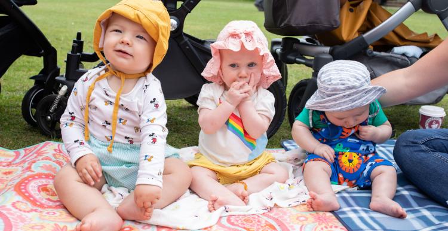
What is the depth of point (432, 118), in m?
2.77
